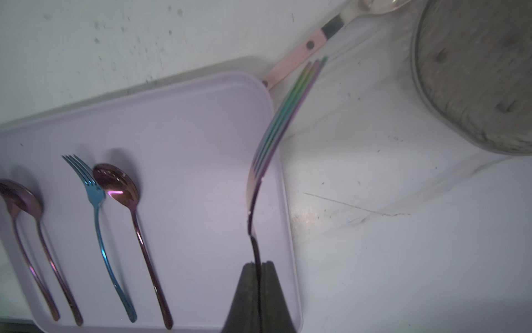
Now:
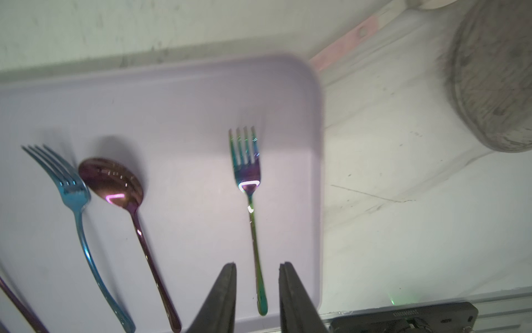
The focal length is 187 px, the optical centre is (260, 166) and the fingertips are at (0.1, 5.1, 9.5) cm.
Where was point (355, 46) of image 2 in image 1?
[306, 58]
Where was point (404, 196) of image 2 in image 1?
[395, 209]
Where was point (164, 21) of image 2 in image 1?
[154, 60]
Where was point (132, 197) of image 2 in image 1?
[129, 196]
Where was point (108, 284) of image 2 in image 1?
[116, 272]
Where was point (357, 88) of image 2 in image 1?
[319, 95]
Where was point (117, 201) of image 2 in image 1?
[119, 198]
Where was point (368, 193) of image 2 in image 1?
[347, 204]
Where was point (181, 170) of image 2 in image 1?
[167, 175]
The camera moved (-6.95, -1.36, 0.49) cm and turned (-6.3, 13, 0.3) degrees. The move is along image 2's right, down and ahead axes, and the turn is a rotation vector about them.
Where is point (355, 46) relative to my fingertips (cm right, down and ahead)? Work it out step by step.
Same point in image 1: (306, 58)
Lens distortion: small
Corrected for the turn = (306, 58) rotated by (6.3, -13, -0.3) degrees = (264, 32)
Disparity in x = 264 - 355 = -91 px
Pixels from centre = 264 - 260 = 4 px
Depth = (focal length * move right - pixels from centre * move ahead) / disparity = (187 * (-6.95) - 4 * 0.49) / (-91) = (-1299.65 - 1.96) / (-91) = -1301.61 / (-91) = 14.3 cm
Right of the camera ≈ 7.3 cm
Down from the camera ≈ -8.6 cm
Offset = (right, down, depth) - fingertips = (7.3, -8.6, 14.3) - (0.1, 5.1, 9.5) = (7.2, -13.7, 4.8) cm
If I closed now, would that point be between the fingertips? no
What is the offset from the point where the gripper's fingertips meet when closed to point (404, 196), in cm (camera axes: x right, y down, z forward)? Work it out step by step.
Same point in image 1: (395, 209)
Lens distortion: small
Corrected for the turn = (395, 209) rotated by (6.3, -13, -0.3) degrees = (337, 183)
Disparity in x = 337 - 404 = -67 px
Pixels from centre = 337 - 260 = 77 px
Depth = (focal length * move right - pixels from centre * move ahead) / disparity = (187 * (-6.95) - 77 * 0.49) / (-67) = (-1299.65 - 37.73) / (-67) = -1337.38 / (-67) = 20.0 cm
Right of the camera ≈ 15.5 cm
Down from the camera ≈ 3.0 cm
Offset = (right, down, depth) - fingertips = (15.5, 3.0, 20.0) - (0.1, 5.1, 9.5) = (15.4, -2.1, 10.5) cm
If I closed now, would that point be between the fingertips? no
